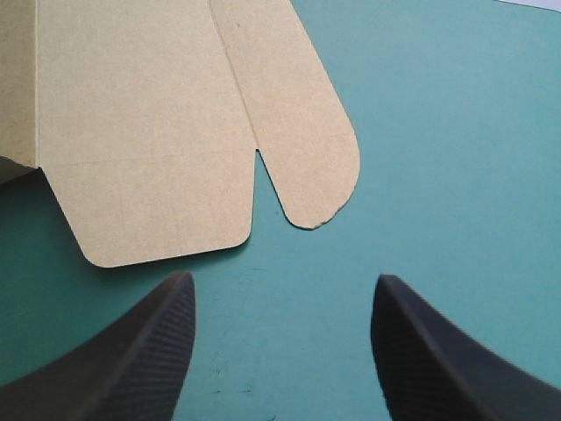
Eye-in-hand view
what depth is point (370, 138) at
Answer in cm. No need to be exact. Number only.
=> 43
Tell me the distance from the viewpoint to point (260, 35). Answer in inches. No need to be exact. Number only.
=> 20
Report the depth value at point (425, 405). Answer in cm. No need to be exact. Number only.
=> 8
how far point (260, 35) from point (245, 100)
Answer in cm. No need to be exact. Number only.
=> 11
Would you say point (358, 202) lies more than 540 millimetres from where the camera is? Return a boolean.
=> false
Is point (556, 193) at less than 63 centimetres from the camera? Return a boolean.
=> true
